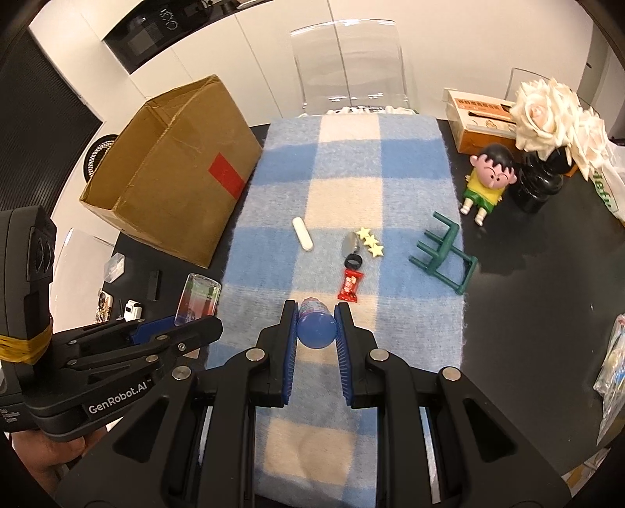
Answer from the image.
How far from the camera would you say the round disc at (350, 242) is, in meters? Around 0.362m
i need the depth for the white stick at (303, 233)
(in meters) Around 0.386m
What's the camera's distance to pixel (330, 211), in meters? Around 0.397m
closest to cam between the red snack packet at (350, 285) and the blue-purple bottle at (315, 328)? The blue-purple bottle
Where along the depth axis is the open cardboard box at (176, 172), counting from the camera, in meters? Around 0.304m
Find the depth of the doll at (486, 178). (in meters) Around 0.285m
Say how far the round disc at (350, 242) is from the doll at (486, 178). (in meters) Around 0.241m
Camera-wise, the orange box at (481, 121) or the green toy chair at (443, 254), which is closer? The green toy chair
